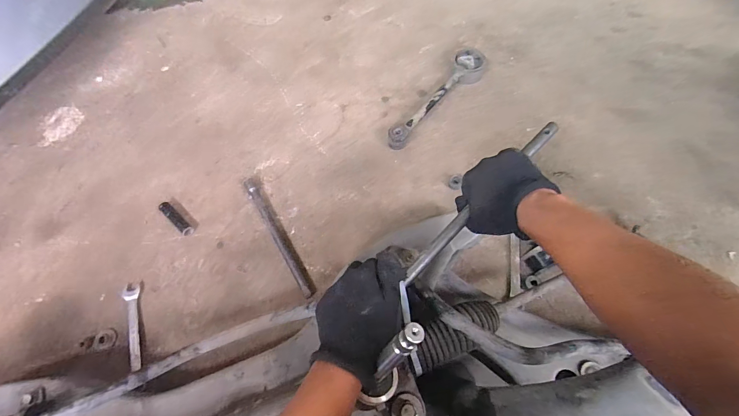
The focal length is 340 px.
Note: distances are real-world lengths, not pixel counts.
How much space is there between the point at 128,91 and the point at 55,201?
272 millimetres

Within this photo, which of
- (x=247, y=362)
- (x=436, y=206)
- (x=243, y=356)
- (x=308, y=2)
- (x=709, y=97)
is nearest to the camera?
(x=247, y=362)

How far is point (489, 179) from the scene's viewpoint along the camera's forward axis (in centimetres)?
40.9

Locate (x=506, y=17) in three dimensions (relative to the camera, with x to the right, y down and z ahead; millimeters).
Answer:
(335, -466, 836)

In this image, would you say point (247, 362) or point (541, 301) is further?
point (541, 301)

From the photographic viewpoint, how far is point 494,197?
39.7 cm

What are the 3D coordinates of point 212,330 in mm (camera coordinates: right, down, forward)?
(-245, 191, 535)

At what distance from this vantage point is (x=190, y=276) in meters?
0.570

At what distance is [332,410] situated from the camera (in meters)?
0.279

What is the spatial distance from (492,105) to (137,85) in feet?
2.530

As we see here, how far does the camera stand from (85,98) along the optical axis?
73.5cm

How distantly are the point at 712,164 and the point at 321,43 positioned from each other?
83.6 centimetres

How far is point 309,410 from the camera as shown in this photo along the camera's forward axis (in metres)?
0.274

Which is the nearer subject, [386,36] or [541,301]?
[541,301]

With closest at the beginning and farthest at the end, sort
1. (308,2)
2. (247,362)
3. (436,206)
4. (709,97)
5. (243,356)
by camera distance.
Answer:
(247,362) → (243,356) → (436,206) → (709,97) → (308,2)

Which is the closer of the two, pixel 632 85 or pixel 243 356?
pixel 243 356

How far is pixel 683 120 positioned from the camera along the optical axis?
0.685m

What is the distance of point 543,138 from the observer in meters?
0.459

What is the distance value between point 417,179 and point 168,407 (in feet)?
1.676

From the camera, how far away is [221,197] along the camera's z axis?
0.633 metres

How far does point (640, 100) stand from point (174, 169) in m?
0.954

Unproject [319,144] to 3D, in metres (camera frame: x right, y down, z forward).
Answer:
(-0.100, -0.128, 0.688)

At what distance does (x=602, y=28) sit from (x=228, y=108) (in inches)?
34.79
